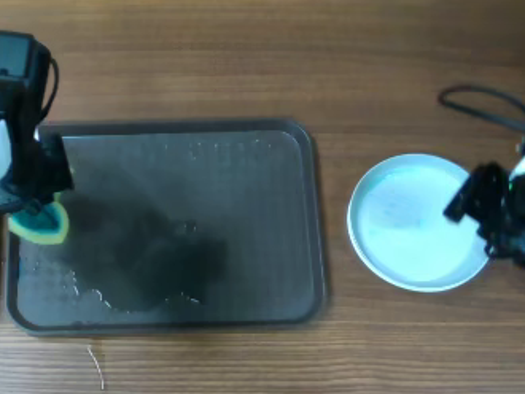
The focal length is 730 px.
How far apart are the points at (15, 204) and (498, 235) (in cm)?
50.6
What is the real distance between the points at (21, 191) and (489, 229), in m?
0.48
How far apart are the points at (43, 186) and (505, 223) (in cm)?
47.4
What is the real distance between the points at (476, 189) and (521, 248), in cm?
7.4
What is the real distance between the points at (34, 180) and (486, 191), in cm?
46.7
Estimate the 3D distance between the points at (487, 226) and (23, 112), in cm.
47.7
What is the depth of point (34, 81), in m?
0.70
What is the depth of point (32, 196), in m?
0.78
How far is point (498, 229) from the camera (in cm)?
73.8
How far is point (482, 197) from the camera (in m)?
0.75
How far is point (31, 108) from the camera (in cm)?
63.6
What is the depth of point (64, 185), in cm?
78.0
